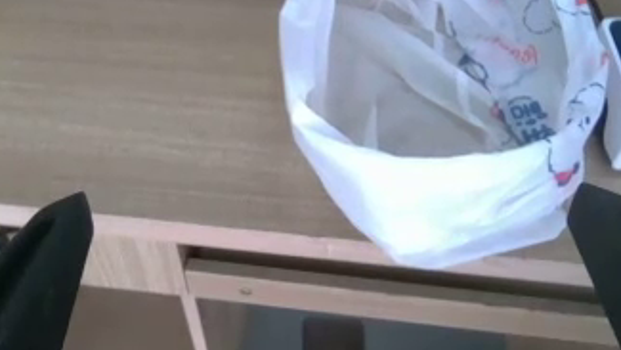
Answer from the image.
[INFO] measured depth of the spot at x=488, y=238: 41.5 centimetres.
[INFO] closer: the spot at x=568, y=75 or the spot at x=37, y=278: The spot at x=37, y=278.
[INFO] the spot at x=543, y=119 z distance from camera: 52.5 centimetres.
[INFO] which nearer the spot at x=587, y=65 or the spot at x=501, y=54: The spot at x=587, y=65.
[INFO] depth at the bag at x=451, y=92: 55.3 centimetres.
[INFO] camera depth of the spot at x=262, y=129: 52.3 centimetres.
